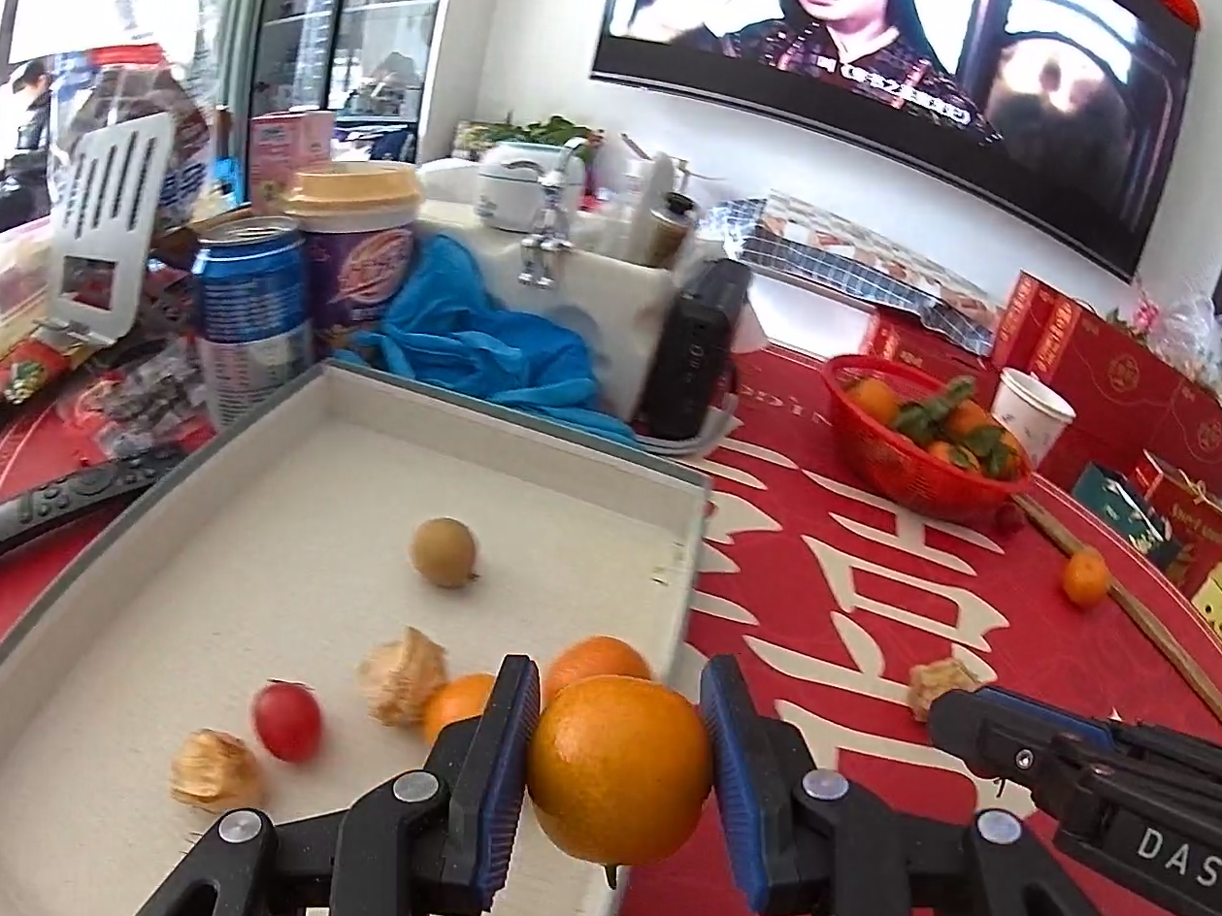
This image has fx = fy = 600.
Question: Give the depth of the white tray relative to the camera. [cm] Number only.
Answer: 21.3

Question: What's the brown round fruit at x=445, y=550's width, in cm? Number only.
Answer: 2.6

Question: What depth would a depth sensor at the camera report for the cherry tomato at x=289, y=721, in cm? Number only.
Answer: 14.8

